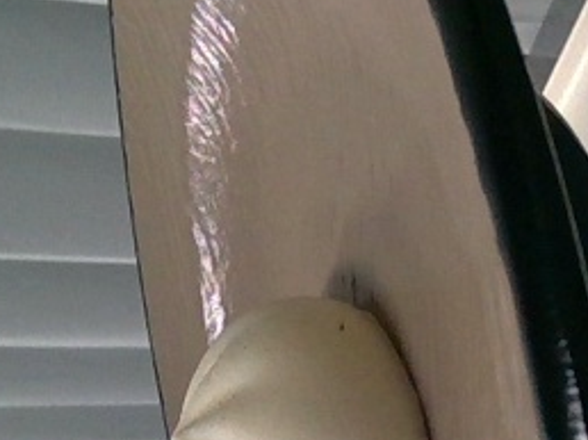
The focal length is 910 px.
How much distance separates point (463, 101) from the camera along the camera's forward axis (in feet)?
0.21

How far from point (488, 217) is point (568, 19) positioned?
42.4 centimetres

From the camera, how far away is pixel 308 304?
159 mm

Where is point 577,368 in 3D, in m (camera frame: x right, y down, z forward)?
(0.019, 0.010, 0.060)

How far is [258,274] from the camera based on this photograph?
0.711 feet

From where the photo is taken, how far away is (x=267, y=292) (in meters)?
0.21

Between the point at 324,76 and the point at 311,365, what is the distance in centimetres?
4.8

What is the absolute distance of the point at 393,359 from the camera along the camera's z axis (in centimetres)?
14.9

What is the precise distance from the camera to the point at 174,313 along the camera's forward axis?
26.5 cm

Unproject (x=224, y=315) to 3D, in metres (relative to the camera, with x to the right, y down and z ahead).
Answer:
(-0.017, 0.025, 0.239)

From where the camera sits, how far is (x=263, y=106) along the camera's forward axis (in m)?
0.19

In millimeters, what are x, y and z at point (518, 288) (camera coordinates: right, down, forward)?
(15, 5, 61)

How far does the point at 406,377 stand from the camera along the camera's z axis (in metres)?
0.15

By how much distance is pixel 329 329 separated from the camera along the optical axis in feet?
0.50
